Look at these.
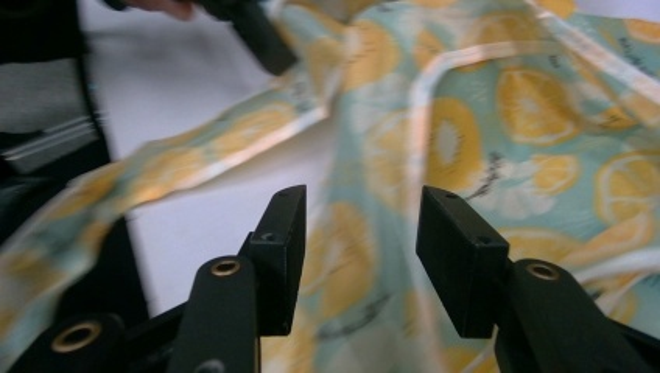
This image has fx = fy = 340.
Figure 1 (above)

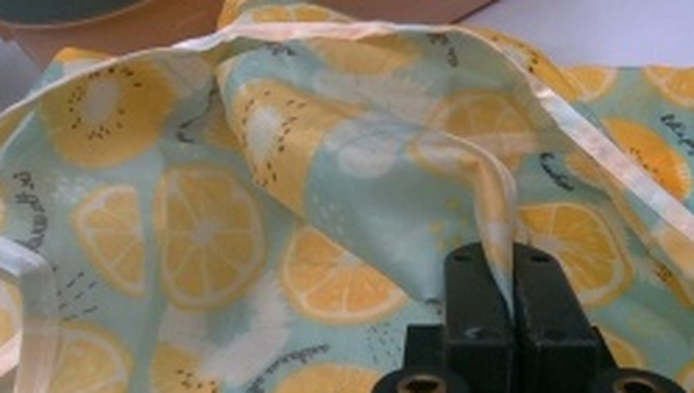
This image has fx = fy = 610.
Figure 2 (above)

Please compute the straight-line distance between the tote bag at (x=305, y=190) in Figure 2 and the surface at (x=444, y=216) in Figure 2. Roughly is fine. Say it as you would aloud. Three centimetres
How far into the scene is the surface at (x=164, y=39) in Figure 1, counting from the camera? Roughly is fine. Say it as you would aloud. Twenty-eight centimetres
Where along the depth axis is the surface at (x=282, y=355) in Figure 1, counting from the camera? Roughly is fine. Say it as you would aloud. Fourteen centimetres
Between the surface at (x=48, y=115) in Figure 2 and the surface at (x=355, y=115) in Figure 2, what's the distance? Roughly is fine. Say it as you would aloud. Eight centimetres
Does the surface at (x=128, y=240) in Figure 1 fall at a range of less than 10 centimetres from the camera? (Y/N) N
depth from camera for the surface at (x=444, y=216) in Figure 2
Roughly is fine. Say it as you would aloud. Twelve centimetres
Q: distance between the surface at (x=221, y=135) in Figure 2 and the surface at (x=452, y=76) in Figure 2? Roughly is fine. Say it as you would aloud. Seven centimetres
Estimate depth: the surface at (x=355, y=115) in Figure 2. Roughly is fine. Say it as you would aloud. Fifteen centimetres
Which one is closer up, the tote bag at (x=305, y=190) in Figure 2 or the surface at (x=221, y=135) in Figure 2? The tote bag at (x=305, y=190) in Figure 2
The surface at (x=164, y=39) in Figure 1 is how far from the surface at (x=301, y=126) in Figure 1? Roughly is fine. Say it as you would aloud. Seventeen centimetres
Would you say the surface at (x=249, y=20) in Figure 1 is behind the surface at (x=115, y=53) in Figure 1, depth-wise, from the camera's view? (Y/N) N
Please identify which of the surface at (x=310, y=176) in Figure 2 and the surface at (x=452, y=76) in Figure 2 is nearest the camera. The surface at (x=310, y=176) in Figure 2
